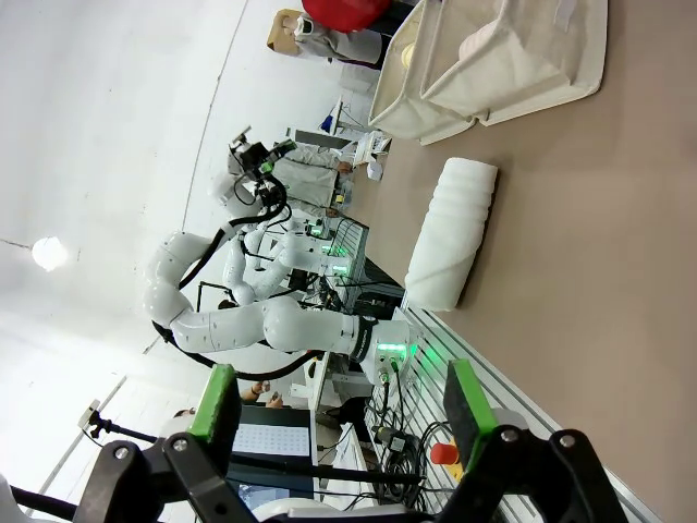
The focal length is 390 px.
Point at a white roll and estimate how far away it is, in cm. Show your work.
Location: (449, 242)
Edge pixels: (425, 309), (476, 162)
Span in the image = √((476 − 425)² + (309 − 162)²) = 156 px
Real span ≈ 21.3 cm
Distance = focal length × real span / span in the image = 390 × 21.3 / 156 = 53.2 cm
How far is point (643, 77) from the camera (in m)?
0.261
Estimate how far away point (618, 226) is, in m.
0.290
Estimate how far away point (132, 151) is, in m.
4.597
